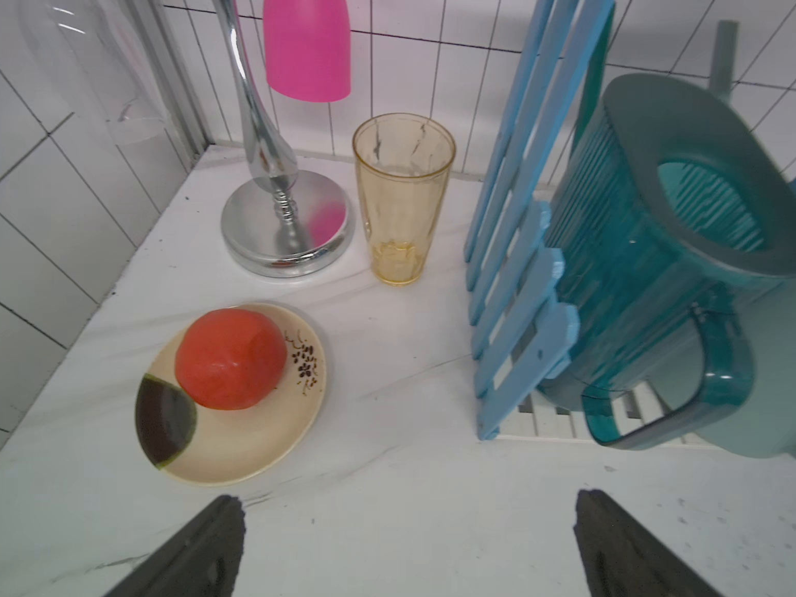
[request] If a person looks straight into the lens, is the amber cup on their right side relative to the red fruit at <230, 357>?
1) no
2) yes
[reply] 1
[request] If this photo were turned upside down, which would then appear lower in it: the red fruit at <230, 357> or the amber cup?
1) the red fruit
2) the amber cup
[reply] 2
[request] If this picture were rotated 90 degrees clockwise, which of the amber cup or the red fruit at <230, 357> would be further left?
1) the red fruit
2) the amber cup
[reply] 1
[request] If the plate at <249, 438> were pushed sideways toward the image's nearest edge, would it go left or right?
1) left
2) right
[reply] 1
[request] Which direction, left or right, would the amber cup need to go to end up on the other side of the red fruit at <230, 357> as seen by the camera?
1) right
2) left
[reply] 2
